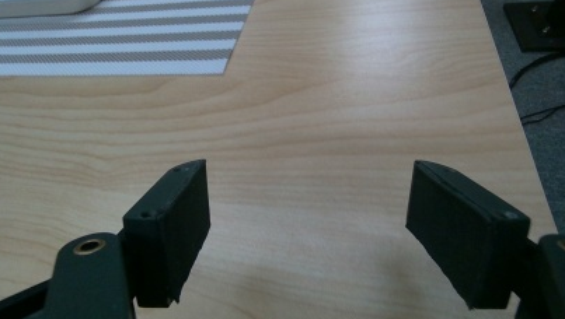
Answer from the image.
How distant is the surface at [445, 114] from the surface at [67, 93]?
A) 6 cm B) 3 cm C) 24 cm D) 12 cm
C
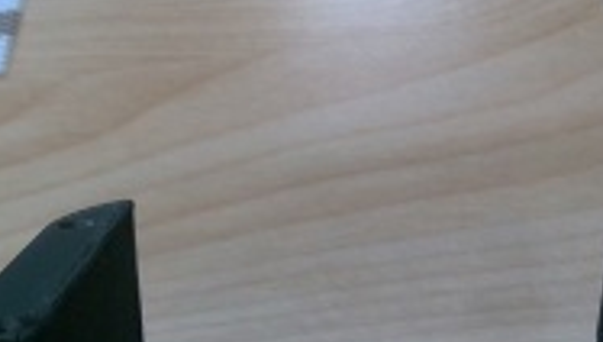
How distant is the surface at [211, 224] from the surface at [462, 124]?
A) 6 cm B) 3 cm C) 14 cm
A
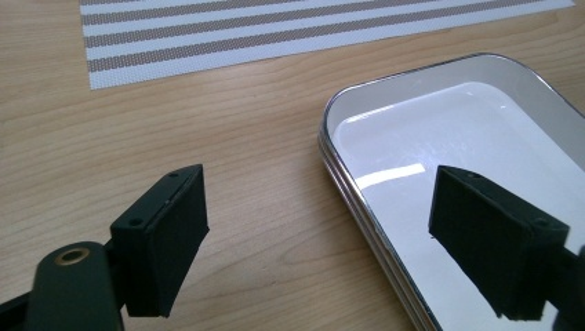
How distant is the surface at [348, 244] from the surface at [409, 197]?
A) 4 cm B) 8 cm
A
